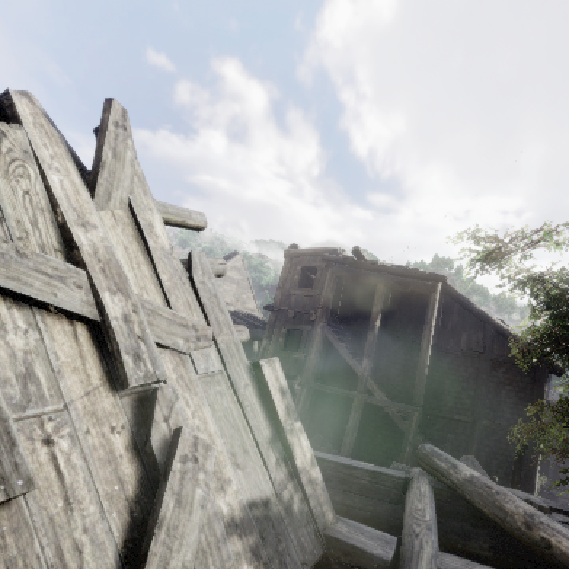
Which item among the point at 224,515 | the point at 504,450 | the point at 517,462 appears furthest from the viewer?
the point at 504,450

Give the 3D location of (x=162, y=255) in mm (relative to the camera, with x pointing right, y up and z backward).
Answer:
(-1091, 243, -4576)

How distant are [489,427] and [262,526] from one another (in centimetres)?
1771

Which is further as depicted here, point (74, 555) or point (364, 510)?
point (364, 510)

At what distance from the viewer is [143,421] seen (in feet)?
11.5

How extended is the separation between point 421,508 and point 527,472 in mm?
15891

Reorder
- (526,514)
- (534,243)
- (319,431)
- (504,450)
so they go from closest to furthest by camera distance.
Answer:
1. (526,514)
2. (534,243)
3. (504,450)
4. (319,431)

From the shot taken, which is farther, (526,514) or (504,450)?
(504,450)

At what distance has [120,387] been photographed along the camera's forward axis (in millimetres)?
3502

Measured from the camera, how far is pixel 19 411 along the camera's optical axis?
2.89 m

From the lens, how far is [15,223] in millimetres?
3508

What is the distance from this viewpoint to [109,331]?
3.56 metres

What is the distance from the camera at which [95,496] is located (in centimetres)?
295

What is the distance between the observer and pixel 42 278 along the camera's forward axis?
3364mm

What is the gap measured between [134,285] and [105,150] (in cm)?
123

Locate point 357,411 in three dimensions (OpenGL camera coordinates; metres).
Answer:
(3.02, -5.20, -18.36)

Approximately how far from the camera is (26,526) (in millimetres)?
2599

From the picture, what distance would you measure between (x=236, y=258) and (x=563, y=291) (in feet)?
62.9

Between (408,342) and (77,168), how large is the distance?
18267 mm

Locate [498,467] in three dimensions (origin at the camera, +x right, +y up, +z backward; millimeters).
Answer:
(9089, -7825, -18123)

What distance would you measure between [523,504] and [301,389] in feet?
46.7

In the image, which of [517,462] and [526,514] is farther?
[517,462]

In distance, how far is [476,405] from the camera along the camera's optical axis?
18.9 m
